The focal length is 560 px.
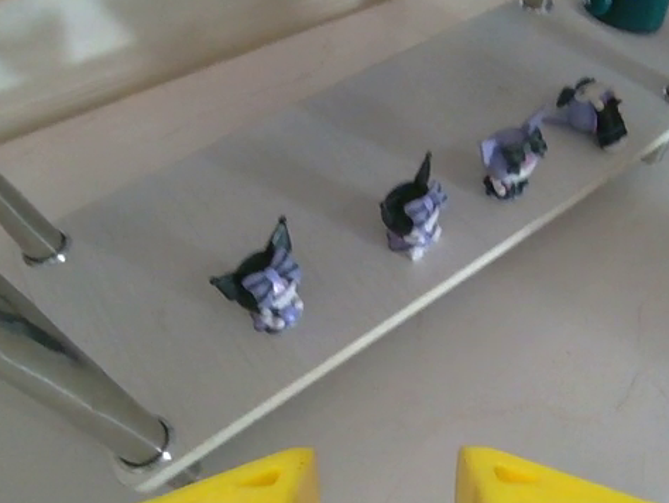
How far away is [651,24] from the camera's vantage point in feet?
1.86

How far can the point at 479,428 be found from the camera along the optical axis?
1.170 ft

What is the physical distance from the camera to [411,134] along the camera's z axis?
0.42 meters

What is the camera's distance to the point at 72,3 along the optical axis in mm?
496

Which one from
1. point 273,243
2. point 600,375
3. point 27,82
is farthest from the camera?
point 27,82

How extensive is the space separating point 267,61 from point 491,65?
0.24m

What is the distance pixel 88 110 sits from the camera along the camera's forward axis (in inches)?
22.29

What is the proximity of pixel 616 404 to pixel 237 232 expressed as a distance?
0.922ft

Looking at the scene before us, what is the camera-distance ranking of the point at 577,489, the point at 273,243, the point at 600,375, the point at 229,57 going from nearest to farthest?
the point at 577,489 → the point at 273,243 → the point at 600,375 → the point at 229,57

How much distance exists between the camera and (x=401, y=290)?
0.35 m

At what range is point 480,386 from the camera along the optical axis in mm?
373

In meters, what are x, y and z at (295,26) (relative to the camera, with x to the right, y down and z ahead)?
(-0.041, -0.246, 0.618)

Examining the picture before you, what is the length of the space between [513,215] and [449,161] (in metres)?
0.06

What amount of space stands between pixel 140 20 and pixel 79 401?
418 mm

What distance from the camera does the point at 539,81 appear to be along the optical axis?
449mm

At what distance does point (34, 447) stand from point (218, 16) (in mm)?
419

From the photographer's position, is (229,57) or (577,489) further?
(229,57)

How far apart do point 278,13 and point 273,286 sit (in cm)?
40.4

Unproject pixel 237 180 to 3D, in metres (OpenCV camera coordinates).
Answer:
(-0.069, -0.051, 0.408)

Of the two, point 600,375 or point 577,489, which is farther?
point 600,375

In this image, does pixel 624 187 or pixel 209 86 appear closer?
pixel 624 187

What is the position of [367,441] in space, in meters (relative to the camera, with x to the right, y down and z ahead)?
(0.022, 0.124, 0.358)

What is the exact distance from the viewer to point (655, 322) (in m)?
0.39
